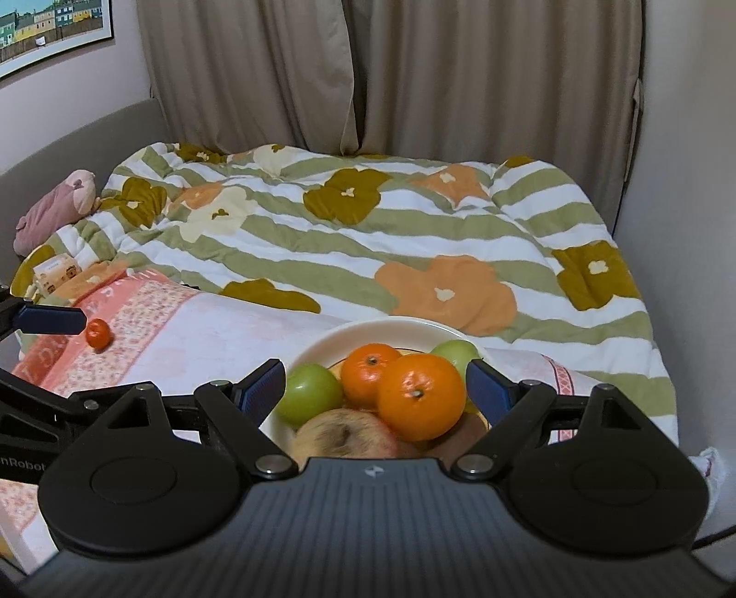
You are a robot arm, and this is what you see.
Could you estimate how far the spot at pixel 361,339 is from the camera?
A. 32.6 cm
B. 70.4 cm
A
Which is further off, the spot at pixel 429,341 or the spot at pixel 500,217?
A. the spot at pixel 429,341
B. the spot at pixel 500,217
B
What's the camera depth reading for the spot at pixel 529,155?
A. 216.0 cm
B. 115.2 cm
B
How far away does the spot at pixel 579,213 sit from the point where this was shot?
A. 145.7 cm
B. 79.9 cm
B
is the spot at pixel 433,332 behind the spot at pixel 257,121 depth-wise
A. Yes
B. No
B
